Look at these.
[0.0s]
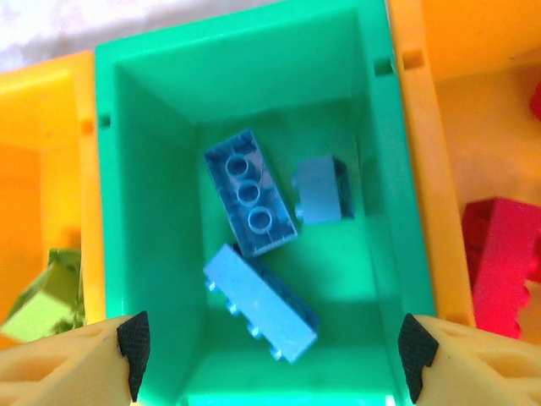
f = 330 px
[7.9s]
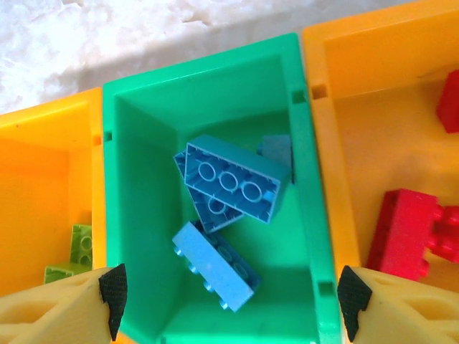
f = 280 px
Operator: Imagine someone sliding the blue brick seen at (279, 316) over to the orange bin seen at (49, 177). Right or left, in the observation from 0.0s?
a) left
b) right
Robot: a) left
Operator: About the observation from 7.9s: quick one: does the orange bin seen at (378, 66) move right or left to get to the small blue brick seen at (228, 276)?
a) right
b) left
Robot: b) left
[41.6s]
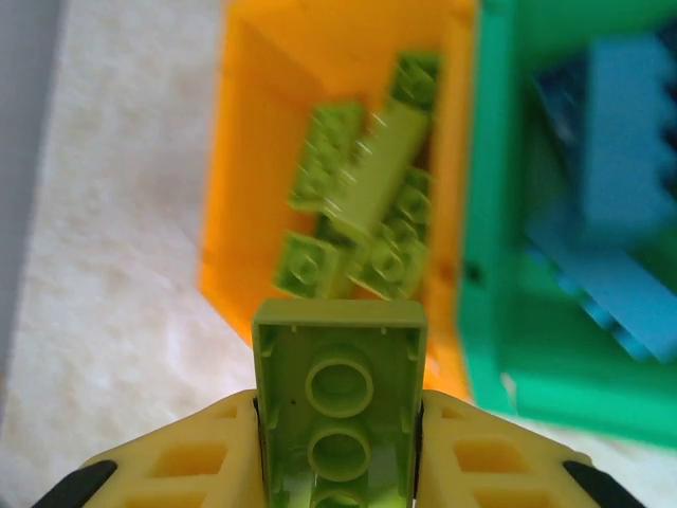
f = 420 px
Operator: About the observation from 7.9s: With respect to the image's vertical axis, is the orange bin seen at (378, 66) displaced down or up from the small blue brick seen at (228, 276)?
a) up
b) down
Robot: a) up
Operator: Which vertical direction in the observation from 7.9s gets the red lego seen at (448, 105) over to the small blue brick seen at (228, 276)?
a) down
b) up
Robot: a) down
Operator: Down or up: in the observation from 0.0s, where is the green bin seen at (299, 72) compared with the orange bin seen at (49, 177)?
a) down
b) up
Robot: b) up
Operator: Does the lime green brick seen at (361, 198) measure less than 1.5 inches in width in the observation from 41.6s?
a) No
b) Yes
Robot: b) Yes
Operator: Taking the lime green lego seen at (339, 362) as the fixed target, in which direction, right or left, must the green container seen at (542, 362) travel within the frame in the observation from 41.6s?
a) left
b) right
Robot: a) left
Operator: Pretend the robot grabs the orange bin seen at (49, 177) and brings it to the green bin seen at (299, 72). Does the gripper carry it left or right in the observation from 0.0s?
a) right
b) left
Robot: a) right
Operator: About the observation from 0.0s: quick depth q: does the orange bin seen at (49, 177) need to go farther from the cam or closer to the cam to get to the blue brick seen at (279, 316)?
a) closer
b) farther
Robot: a) closer
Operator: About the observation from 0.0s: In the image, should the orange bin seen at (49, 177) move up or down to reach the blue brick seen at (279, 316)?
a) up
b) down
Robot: b) down
